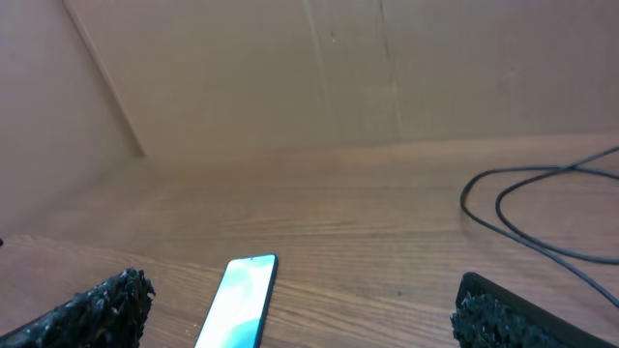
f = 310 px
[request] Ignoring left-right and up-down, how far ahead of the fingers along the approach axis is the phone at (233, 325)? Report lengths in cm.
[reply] 17.6
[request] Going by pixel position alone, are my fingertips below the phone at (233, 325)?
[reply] no
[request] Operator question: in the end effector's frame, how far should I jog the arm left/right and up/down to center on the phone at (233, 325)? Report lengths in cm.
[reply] 8.3 to the left / 23.1 down
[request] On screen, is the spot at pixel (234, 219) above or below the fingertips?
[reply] above
